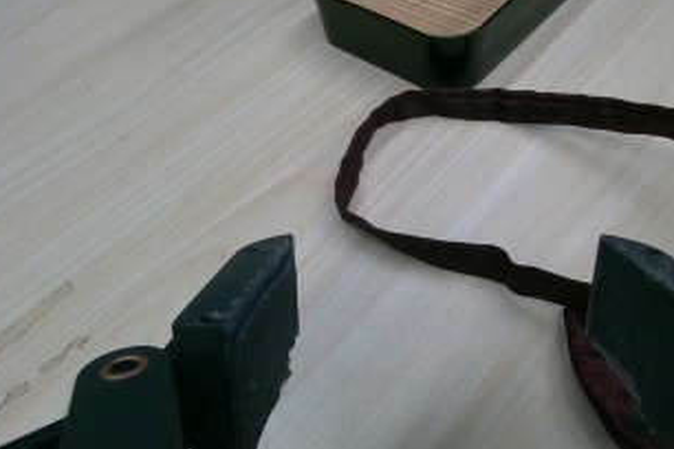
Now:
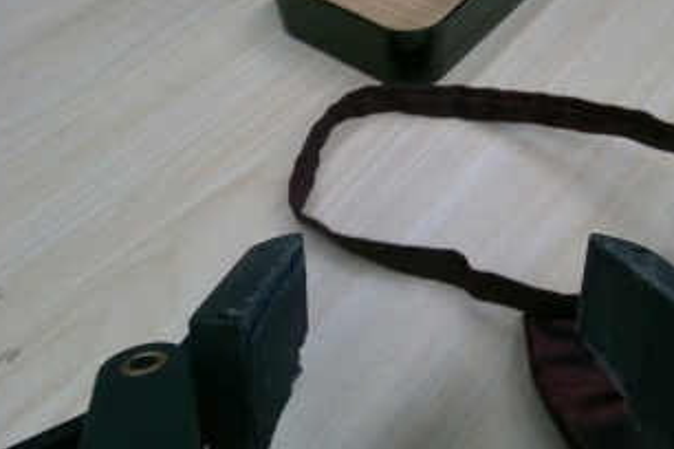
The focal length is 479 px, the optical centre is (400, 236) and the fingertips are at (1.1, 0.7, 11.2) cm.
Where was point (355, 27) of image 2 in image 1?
[396, 35]
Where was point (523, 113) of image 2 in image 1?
[560, 114]
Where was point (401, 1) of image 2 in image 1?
[440, 9]
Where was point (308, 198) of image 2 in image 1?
[352, 197]
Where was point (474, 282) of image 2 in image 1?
[514, 278]
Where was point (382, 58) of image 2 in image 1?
[421, 64]
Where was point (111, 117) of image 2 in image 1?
[167, 124]
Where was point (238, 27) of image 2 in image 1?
[284, 38]
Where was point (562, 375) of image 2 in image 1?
[604, 366]
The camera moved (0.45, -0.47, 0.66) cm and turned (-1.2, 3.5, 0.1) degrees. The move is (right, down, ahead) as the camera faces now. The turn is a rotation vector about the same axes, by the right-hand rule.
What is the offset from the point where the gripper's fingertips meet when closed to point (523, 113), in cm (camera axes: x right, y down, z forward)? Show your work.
Same point in image 1: (560, 114)
Lens distortion: small
Without the rotation = (560, 114) rotated by (1.2, -3.5, -0.1) degrees = (529, 105)
Shift in y = 105 - 113 = -8 px, too small to triangulate
Depth by eye ≈ 19.7 cm
Right of the camera = (x - centre x) × depth / focal length = (523 - 400) × 19.7 / 479 = 5.1 cm
Down from the camera = (y - centre y) × depth / focal length = (113 - 236) × 19.7 / 479 = -5.1 cm
From the fingertips = (right, down, depth) - fingertips = (5.1, -5.1, 19.7) - (1.1, 0.7, 11.2) = (4.0, -5.8, 8.5) cm
Would closing now pinch that exact spot? no
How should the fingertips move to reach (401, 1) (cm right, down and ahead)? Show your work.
Same point in image 1: (440, 9)
Lens distortion: small
Without the rotation = (440, 9) rotated by (1.2, -3.5, -0.1) degrees = (410, -3)
Shift in x = 410 - 401 = 9 px, too small to triangulate
Depth by eye ≈ 23.6 cm
Right of the camera = (x - centre x) × depth / focal length = (401 - 400) × 23.6 / 479 = 0.0 cm
Down from the camera = (y - centre y) × depth / focal length = (1 - 236) × 23.6 / 479 = -11.6 cm
From the fingertips = (right, down, depth) - fingertips = (0.0, -11.6, 23.6) - (1.1, 0.7, 11.2) = (-1.1, -12.3, 12.4) cm
Would closing now pinch that exact spot? no
